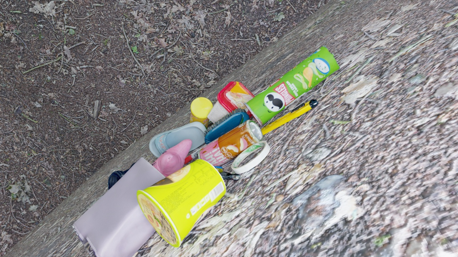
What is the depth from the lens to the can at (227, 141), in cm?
72.7
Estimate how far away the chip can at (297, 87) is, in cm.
79.4
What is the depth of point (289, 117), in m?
0.701
